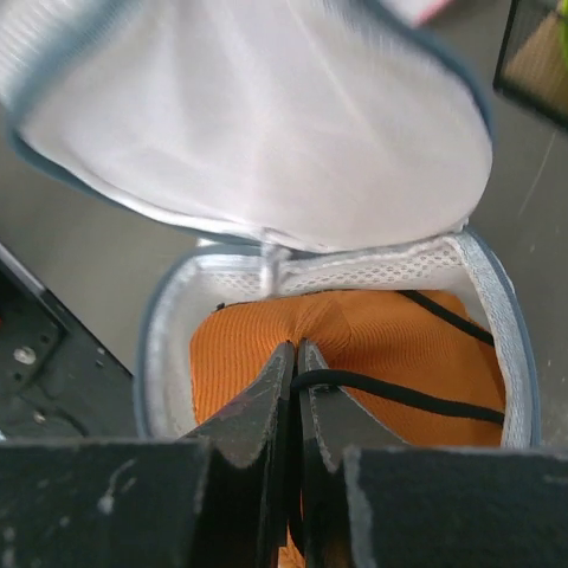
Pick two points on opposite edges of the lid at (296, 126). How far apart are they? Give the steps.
Real size ≈ 13.3 cm
Edges: (6, 126), (488, 126)
Size in pixels = 488 − 6 = 482 px
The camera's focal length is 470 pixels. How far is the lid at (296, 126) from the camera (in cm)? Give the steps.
Depth = focal length × real size ÷ size in pixels = 470 × 13.3 ÷ 482 = 13.0 cm
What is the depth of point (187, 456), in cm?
3.4
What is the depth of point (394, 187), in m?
0.157
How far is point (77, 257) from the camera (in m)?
0.394
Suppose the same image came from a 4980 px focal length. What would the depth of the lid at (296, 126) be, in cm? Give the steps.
Depth = focal length × real size ÷ size in pixels = 4980 × 13.3 ÷ 482 = 137.4 cm
